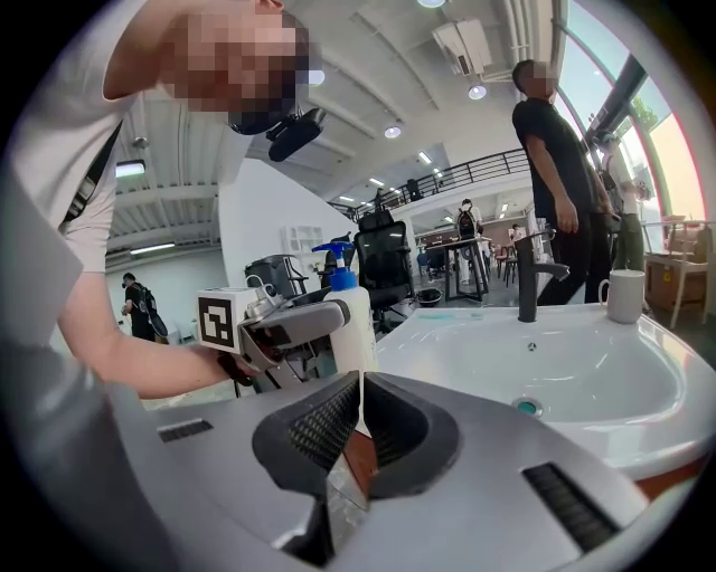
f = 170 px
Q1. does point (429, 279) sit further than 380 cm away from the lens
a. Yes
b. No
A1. a. Yes

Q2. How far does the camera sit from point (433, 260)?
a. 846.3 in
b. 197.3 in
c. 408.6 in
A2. b. 197.3 in

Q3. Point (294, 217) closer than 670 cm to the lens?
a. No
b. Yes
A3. b. Yes

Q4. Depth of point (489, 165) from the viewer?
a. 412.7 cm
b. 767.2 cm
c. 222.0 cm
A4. a. 412.7 cm

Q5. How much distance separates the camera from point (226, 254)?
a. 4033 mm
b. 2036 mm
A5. b. 2036 mm

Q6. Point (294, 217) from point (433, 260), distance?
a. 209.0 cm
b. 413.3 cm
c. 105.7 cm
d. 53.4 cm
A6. b. 413.3 cm

